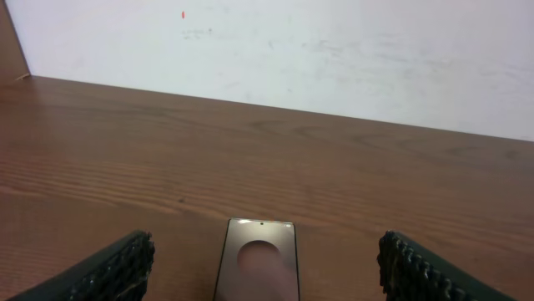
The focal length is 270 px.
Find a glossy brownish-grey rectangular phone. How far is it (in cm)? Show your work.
Location: (259, 268)
Edges: (221, 259), (296, 259)
Span in the image = 296 - 221 = 75 px
True span ≈ 7.7 cm
Distance = focal length · true span / span in the image = 270 · 7.7 / 75 = 27.7 cm
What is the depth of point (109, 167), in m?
0.368
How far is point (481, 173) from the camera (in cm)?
48.3
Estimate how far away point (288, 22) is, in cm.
52.3
